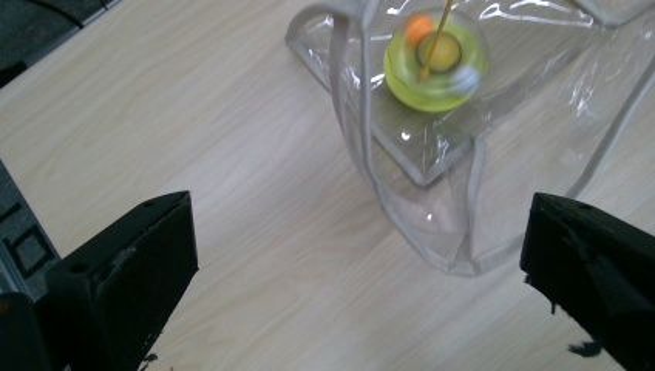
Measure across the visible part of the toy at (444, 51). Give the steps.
Real size: about 8.8 cm
Endpoints: (398, 98), (472, 24)
Apparent size = sqrt((472 - 398)^2 + (98 - 24)^2) = 105 px
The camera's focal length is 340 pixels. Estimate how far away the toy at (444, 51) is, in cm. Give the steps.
Distance from the camera = focal length * real size / apparent size = 340 * 8.8 / 105 = 28.5 cm
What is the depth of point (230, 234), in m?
0.330
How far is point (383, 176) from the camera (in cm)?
32.6
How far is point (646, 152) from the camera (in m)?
0.313
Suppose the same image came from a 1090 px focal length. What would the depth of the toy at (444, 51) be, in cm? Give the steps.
Distance from the camera = focal length * real size / apparent size = 1090 * 8.8 / 105 = 91.4 cm
